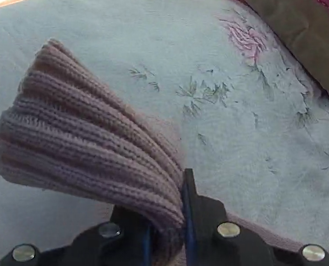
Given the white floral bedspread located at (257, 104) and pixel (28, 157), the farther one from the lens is the white floral bedspread located at (257, 104).
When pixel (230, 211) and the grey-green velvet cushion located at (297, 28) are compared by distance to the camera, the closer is pixel (230, 211).
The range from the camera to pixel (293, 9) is 19.3 inches.
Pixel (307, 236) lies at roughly 13.1 inches from the camera.
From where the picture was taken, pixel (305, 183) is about 15.1 inches away.
